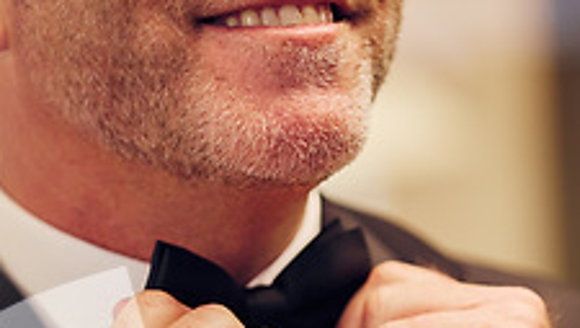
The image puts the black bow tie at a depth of 0.766 m.
